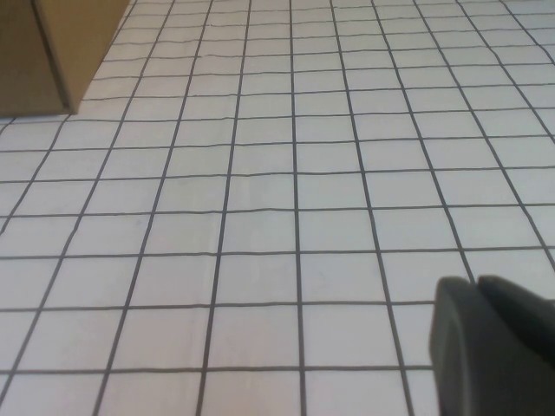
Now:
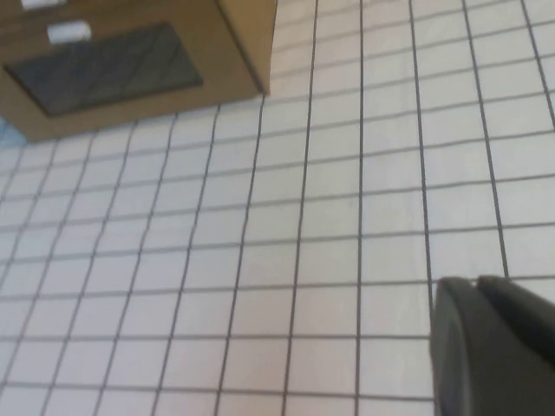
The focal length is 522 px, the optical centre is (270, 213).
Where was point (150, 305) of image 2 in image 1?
out of view
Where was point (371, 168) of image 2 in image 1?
[171, 189]
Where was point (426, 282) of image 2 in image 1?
[207, 306]
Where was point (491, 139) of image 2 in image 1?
[299, 173]
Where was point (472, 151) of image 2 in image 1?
[279, 182]
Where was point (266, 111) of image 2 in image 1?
[67, 127]
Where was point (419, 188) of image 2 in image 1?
[219, 211]
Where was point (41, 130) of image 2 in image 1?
out of view
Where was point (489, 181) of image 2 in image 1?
[293, 210]
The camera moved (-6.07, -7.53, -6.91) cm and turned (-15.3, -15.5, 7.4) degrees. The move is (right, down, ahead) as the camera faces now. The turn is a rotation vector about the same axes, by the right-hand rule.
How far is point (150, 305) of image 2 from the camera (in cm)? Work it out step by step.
Same point in image 1: out of view, so can't triangulate
Depth ≈ 43.2 cm
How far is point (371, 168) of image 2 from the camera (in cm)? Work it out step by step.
Same point in image 1: (171, 189)
Lens distortion: small
Corrected for the turn = (171, 189) rotated by (15.3, 15.5, -7.4) degrees = (301, 49)
Disparity in y = 49 - 168 = -119 px
Pixels from centre = 49 - 213 = -164 px
Depth = (focal length * move down - pixels from centre * move ahead) / disparity = (522 * (-7.53) - (-164) * (-6.91)) / (-119) = (-3930.66 - 1133.24) / (-119) = -5063.9 / (-119) = 42.6 cm
